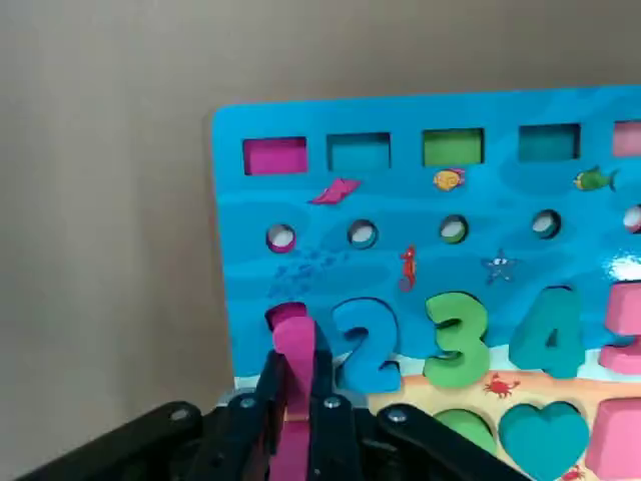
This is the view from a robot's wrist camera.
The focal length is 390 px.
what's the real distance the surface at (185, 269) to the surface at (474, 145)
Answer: Approximately 0.137 m.
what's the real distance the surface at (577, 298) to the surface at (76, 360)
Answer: Approximately 0.227 m.
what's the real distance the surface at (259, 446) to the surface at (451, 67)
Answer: Approximately 0.159 m.
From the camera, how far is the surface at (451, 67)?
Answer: 0.164 m, roughly.
